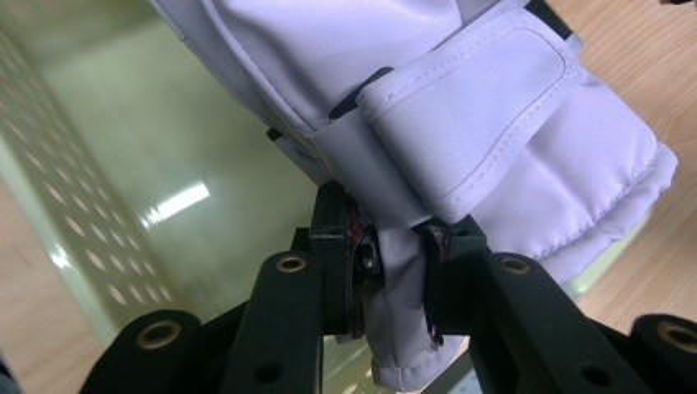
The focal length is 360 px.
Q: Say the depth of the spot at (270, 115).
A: 9.2 cm.
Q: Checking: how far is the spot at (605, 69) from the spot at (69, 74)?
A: 38.0 cm.
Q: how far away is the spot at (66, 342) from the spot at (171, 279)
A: 5.2 cm.
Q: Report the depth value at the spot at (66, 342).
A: 16.7 cm.
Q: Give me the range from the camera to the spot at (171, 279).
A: 18.5 cm.
